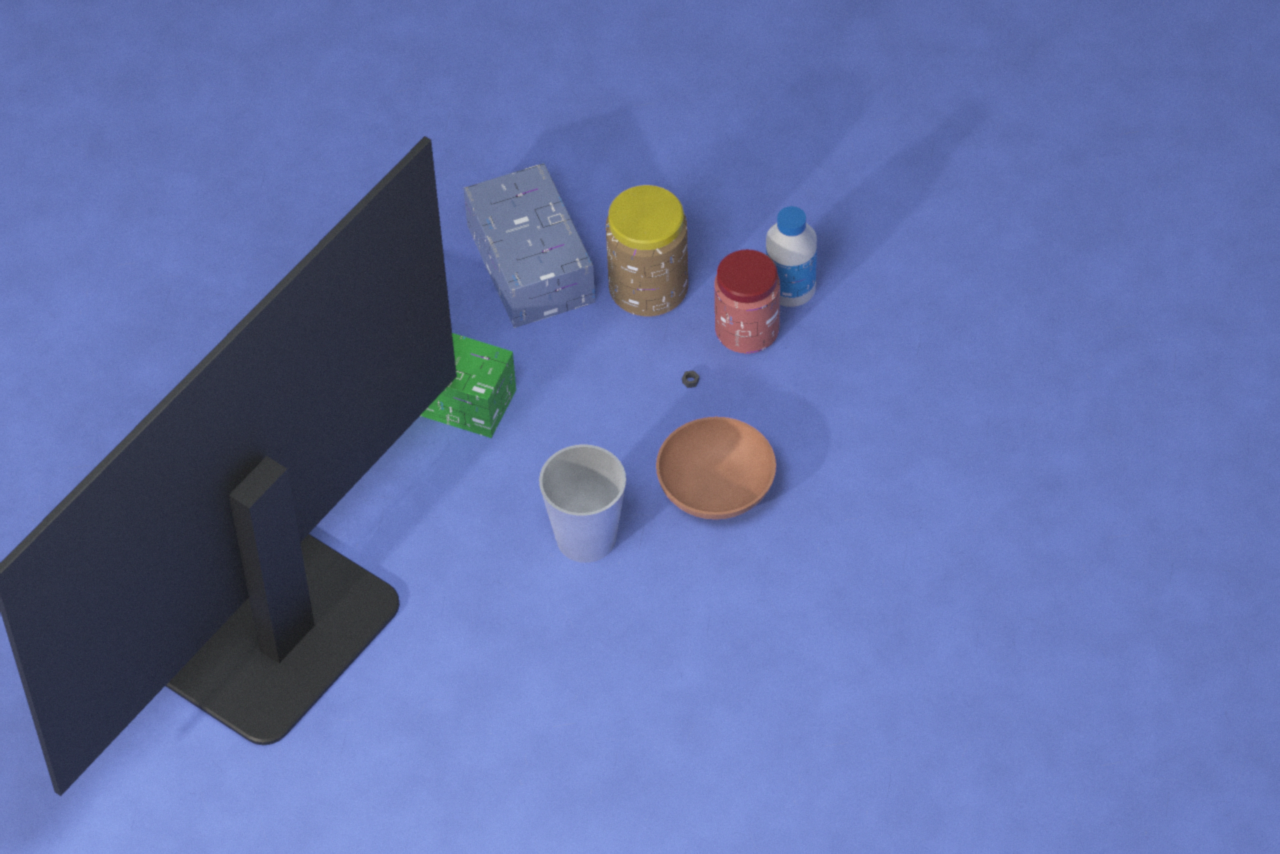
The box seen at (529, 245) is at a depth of 3.90 metres.
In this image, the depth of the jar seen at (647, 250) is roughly 3.83 metres.
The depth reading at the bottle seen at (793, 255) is 3.86 metres.
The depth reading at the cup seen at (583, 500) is 3.76 metres.
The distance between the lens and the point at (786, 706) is 3.64 metres.
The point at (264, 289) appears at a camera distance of 3.95 metres.
